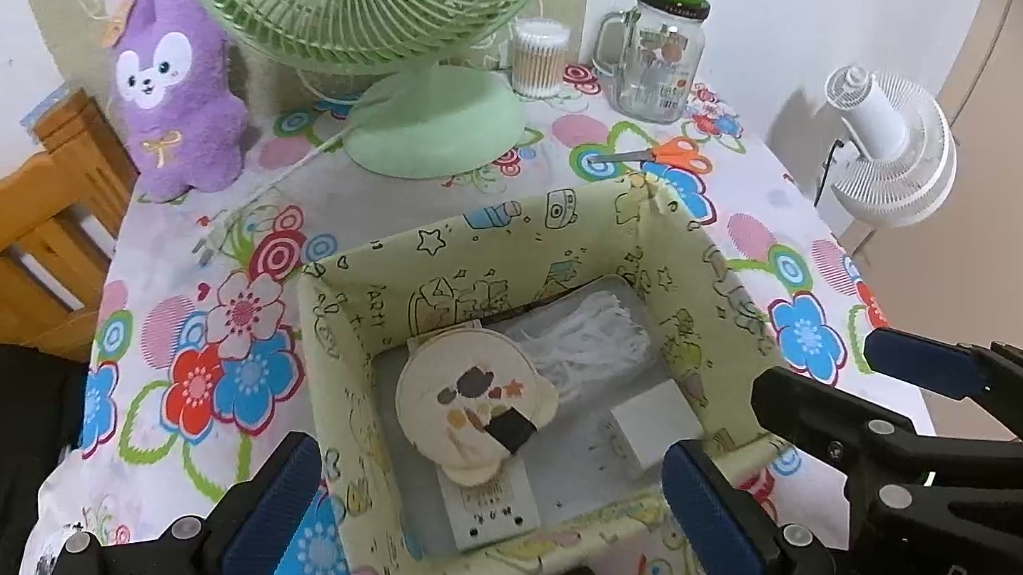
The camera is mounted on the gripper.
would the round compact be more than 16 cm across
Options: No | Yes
No
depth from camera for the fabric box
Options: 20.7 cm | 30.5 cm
20.7 cm
